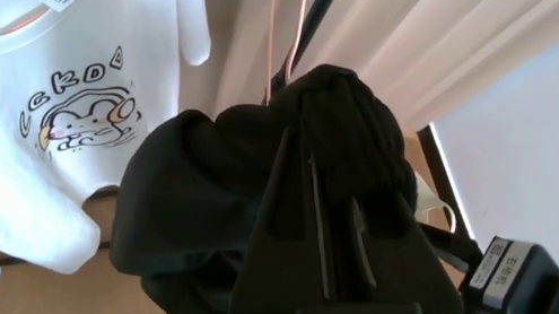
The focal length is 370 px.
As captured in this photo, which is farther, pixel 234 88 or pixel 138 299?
pixel 138 299

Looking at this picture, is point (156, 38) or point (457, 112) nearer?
point (156, 38)

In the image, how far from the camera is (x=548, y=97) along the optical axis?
3.715ft

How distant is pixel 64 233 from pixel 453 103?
135.3cm

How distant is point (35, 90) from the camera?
45.1cm

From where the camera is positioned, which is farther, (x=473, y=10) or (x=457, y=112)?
(x=457, y=112)

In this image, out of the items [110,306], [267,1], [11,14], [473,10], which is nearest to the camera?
[11,14]

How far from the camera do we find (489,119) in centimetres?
134.1

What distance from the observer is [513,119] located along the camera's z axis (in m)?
1.253

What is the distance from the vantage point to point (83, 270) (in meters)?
1.170

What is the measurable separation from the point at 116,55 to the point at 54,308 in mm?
945

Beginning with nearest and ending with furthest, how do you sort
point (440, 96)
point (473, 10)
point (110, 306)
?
point (473, 10) < point (110, 306) < point (440, 96)

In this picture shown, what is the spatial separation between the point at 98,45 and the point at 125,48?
0.200ft

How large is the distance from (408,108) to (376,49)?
0.592m

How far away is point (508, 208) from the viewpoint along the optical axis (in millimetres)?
1307

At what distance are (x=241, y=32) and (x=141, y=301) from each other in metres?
0.891

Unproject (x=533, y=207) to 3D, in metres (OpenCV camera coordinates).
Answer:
(0.859, 0.170, 1.218)

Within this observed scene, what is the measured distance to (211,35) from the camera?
29.50 inches

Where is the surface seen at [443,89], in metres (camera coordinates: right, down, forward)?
(0.603, -0.248, 1.333)

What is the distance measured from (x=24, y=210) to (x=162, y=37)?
12.66 inches

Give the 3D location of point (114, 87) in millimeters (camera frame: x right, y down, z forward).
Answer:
(-241, -102, 549)

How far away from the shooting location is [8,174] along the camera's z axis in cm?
45.7

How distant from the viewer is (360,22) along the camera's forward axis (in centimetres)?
84.0
